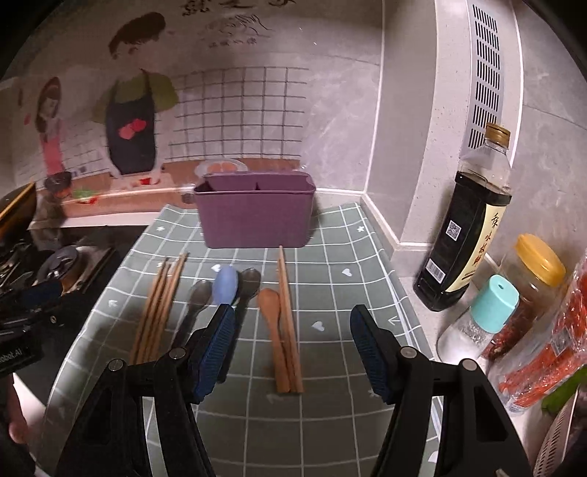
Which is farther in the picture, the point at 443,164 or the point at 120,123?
the point at 120,123

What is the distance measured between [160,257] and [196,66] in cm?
37.7

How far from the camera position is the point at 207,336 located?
0.281ft

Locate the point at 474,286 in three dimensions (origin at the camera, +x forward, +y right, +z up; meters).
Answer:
(0.318, 0.341, -0.070)

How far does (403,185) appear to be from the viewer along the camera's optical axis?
1.006 ft

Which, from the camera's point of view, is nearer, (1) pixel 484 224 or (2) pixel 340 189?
(1) pixel 484 224

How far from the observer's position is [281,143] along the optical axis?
41.6 centimetres

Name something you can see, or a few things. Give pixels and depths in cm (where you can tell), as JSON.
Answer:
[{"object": "wooden spoon", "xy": [273, 323], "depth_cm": 25.5}, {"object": "blue spoon", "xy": [225, 281], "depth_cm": 28.8}, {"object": "soy sauce bottle", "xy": [470, 235], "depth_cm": 20.4}, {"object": "dark spoon", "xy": [200, 297], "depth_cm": 28.4}, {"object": "yellow-lidded jar", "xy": [539, 264]}, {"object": "green checked cloth", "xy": [341, 294], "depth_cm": 30.4}]

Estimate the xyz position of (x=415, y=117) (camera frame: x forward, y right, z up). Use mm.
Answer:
(247, 175, 186)

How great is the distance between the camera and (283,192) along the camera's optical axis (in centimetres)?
32.4

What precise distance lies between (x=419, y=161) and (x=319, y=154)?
8.77 inches

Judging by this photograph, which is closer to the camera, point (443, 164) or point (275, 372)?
point (275, 372)

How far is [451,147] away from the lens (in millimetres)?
226

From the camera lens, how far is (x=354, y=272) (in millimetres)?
340

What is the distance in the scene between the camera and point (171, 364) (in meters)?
0.066

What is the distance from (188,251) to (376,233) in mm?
328

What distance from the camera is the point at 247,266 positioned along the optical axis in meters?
0.336

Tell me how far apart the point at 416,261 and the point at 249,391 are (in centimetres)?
30.0
